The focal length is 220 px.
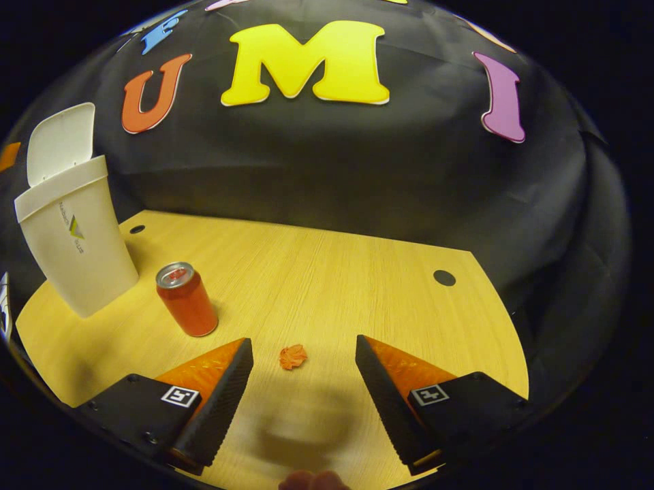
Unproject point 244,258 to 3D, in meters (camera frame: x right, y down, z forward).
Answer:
(-0.162, 0.031, 0.409)

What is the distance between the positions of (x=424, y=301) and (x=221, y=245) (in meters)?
0.434

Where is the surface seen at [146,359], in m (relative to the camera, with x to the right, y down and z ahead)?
(-0.238, 0.176, 0.176)

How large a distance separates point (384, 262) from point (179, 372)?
427 millimetres

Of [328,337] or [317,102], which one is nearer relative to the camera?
[328,337]

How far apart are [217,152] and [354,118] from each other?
30.9cm

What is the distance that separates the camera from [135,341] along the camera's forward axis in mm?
192

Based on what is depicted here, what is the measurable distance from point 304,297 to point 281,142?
343 mm

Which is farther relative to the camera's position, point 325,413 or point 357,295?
point 357,295

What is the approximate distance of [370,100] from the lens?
31.9 cm

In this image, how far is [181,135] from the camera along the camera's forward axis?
38.2cm

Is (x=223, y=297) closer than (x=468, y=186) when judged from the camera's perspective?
Yes

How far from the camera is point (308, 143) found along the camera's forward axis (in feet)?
1.285

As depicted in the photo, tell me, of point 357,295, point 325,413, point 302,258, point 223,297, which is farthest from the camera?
point 302,258

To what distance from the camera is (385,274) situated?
0.416 metres

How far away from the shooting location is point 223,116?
0.358 meters

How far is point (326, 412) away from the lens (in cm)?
17.6

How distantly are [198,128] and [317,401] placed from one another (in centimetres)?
61.7

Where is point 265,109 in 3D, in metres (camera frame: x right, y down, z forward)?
(-0.115, -0.314, 0.350)

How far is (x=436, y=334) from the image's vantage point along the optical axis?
11.40 inches

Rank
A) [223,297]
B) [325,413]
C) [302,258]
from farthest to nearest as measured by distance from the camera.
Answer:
[302,258] > [223,297] > [325,413]

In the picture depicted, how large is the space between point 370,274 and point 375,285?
0.107 ft

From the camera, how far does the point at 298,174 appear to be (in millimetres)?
441
